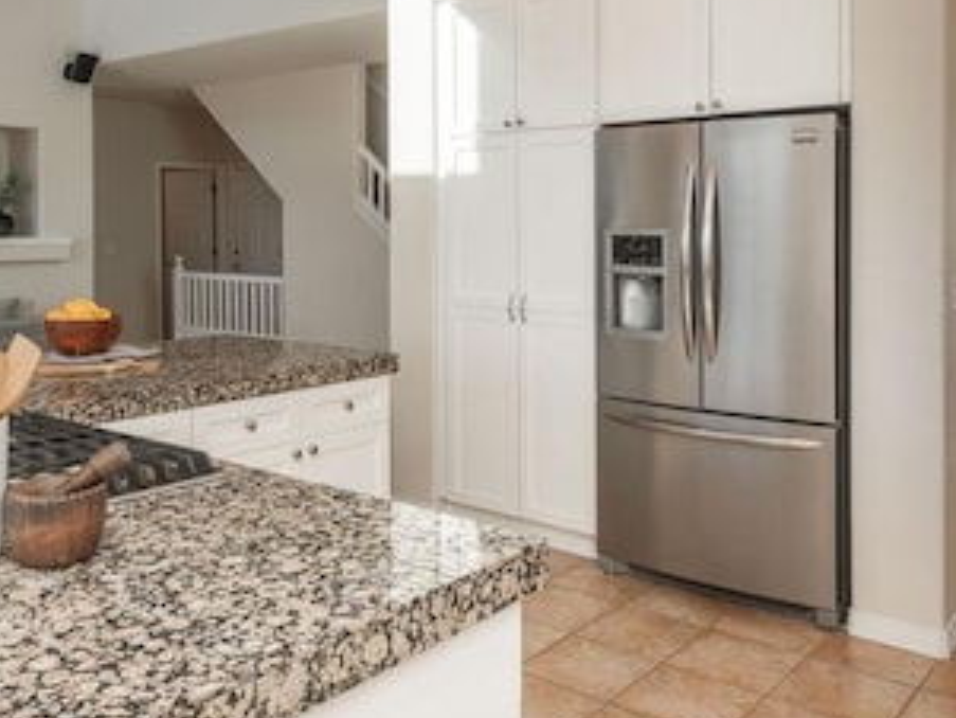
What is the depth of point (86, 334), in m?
2.65
